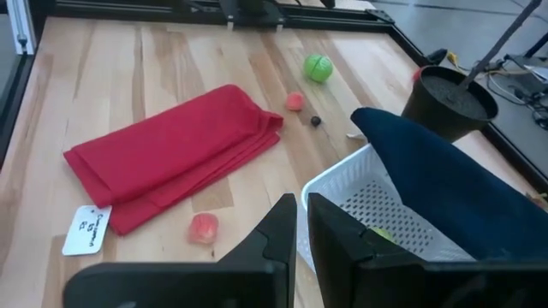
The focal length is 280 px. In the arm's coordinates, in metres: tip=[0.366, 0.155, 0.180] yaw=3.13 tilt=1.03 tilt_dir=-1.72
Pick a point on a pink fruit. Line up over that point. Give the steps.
Pink fruit: at (204, 225)
Spot straight below the gripper: (239, 299)
Error right in the image ≈ -0.043 m
Error up in the image ≈ 0.065 m
Image right, in the arm's axes = (cos(yaw), sin(yaw)) = (cos(3.13), sin(3.13)) = (-1.000, 0.012)
Image up, in the arm's axes = (-sin(yaw), cos(yaw)) = (-0.012, -1.000)
Move = error right * image right + error up * image up = -0.043 * (-1.000, 0.012) + 0.065 * (-0.012, -1.000) = (0.042, -0.066) m
Target = tip + move = (0.366, 0.155) + (0.042, -0.066) = (0.408, 0.089) m
Length of the move = sqrt(0.042^2 + (-0.066)^2) = 0.078 m
Already lined up (within 0.02 m)? 0.078 >= 0.02, so no
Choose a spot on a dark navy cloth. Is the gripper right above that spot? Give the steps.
Dark navy cloth: at (473, 206)
Spot straight below the gripper: (239, 299)
Error right in the image ≈ 0.209 m
Error up in the image ≈ 0.073 m
Image right, in the arm's axes = (cos(yaw), sin(yaw)) = (cos(3.13), sin(3.13)) = (-1.000, 0.012)
Image up, in the arm's axes = (-sin(yaw), cos(yaw)) = (-0.012, -1.000)
Move = error right * image right + error up * image up = 0.209 * (-1.000, 0.012) + 0.073 * (-0.012, -1.000) = (-0.210, -0.070) m
Target = tip + move = (0.366, 0.155) + (-0.210, -0.070) = (0.156, 0.085) m
Length of the move = sqrt((-0.210)^2 + (-0.070)^2) = 0.221 m
Lined up (within 0.02 m)? 0.221 >= 0.02, so no
